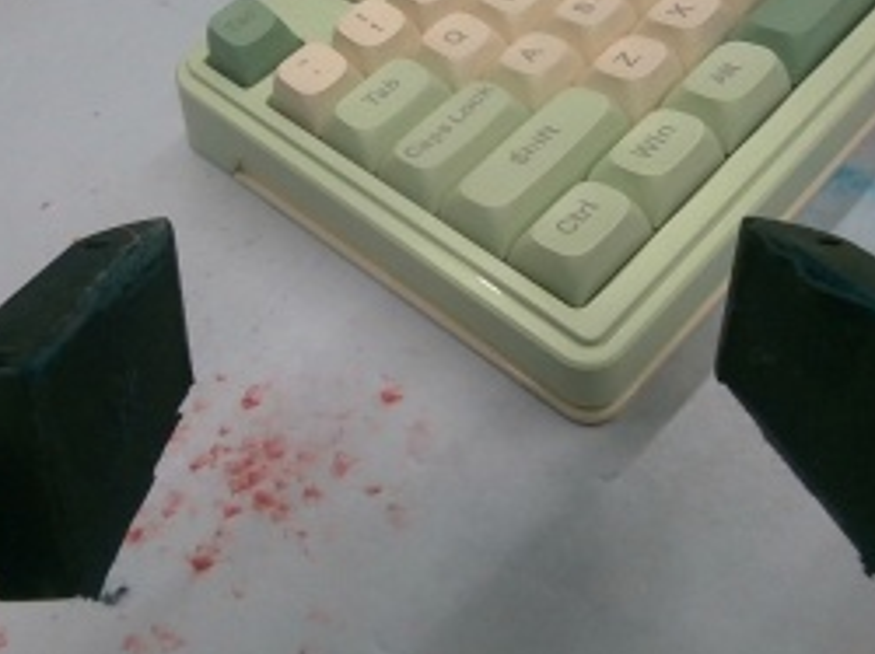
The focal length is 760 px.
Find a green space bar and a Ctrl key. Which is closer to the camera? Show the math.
Green space bar: pixel (799, 22), depth ~ 15.7 cm
Ctrl key: pixel (250, 36), depth ~ 18.4 cm
Comparison: 15.7 < 18.4
Closer: green space bar
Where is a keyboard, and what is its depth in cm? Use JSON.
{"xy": [547, 78], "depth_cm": 16.4}
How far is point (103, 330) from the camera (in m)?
0.08
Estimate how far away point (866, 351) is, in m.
0.08
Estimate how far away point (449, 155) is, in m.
0.16
